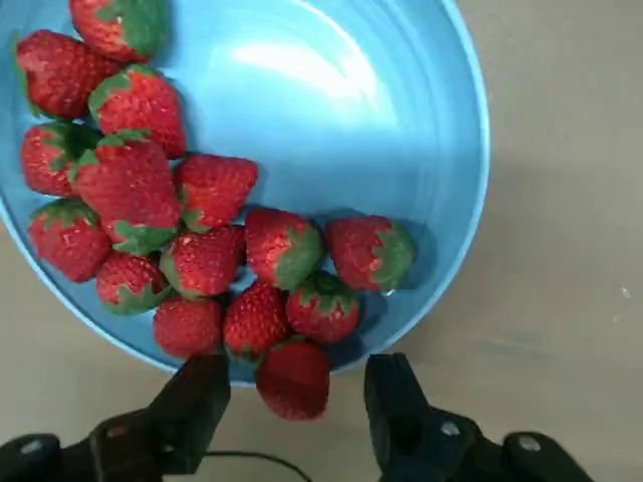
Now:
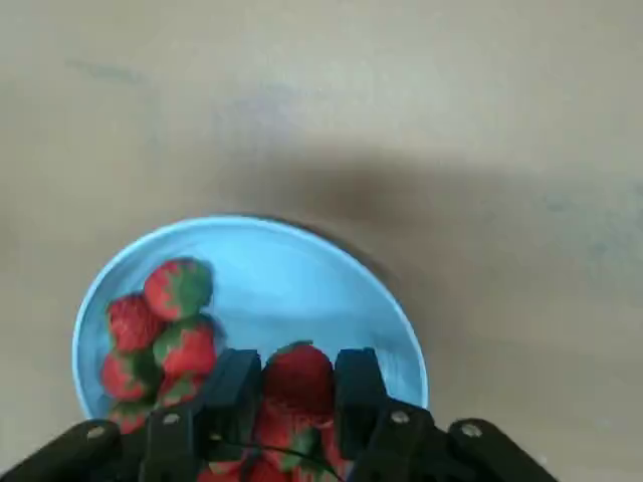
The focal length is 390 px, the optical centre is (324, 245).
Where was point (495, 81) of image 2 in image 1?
out of view
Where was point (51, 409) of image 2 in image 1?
out of view
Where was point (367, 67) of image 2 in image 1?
out of view
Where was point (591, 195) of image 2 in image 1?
out of view
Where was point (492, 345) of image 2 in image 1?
[573, 118]
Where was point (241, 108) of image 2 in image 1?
out of view
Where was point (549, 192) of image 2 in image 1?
out of view
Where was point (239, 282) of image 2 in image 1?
[216, 22]
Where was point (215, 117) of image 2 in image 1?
out of view
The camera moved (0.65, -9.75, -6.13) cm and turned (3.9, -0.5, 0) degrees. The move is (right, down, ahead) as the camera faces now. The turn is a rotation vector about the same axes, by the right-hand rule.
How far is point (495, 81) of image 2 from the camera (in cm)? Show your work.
In image 1: out of view, so can't triangulate
Estimated depth ≈ 18.2 cm
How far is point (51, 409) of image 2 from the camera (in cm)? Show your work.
In image 1: out of view, so can't triangulate
Estimated depth ≈ 26.1 cm
